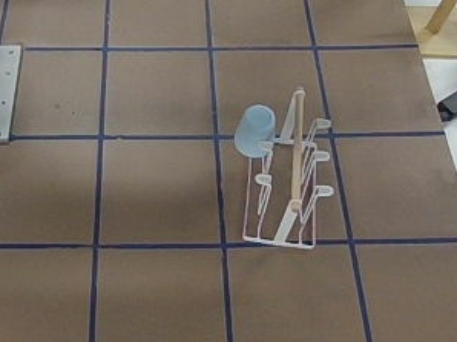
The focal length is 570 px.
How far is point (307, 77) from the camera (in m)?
1.259
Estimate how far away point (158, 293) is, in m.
1.019
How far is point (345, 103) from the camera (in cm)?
121.9
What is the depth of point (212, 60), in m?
1.281
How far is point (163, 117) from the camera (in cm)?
120.9
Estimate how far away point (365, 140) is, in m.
1.174
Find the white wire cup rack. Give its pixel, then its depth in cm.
(282, 184), 111.4 cm
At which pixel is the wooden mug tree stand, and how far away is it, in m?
(445, 28), 1.396 m
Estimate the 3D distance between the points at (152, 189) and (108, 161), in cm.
11.0
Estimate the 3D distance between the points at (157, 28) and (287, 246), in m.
0.599
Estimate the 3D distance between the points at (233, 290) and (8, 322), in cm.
40.4
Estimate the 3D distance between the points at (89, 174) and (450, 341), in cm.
71.9
